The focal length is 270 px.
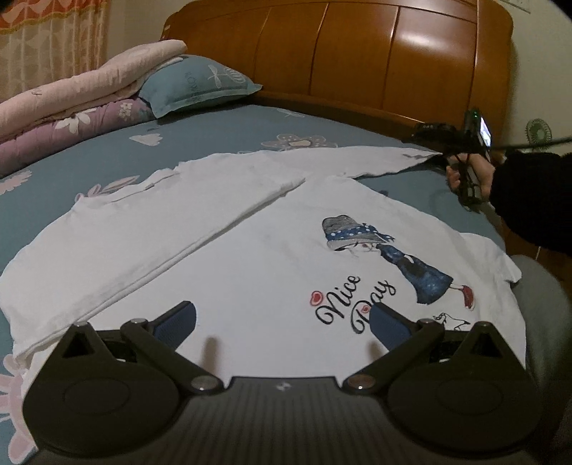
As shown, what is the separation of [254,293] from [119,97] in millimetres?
811

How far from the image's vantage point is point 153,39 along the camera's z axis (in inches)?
52.11

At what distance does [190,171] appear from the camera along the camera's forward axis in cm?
36.1

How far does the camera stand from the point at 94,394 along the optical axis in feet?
0.139

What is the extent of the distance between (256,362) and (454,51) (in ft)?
2.696

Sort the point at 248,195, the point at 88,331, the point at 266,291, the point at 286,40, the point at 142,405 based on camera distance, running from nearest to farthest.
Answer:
the point at 142,405 < the point at 88,331 < the point at 266,291 < the point at 248,195 < the point at 286,40

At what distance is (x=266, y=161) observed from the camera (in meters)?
0.396

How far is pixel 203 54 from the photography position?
0.941 m

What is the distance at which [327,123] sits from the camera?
699mm

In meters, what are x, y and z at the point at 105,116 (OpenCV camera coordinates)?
(-0.516, -0.362, 0.584)

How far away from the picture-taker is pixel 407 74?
564mm

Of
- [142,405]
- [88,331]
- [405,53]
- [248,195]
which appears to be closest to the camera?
[142,405]

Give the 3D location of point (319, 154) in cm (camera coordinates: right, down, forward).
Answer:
(6.3, -15.1, 44.6)

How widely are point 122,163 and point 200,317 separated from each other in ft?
1.232

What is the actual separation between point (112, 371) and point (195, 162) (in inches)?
14.97

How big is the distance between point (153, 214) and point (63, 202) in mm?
181

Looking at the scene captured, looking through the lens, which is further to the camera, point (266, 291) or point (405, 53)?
point (405, 53)

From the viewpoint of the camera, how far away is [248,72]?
852 mm

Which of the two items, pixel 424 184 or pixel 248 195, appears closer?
pixel 248 195

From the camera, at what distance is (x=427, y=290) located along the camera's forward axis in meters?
0.209

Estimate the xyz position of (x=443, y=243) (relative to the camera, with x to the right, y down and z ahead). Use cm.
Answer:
(18.6, 0.3, 26.9)

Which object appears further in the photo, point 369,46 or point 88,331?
point 369,46

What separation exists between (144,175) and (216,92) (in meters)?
0.531
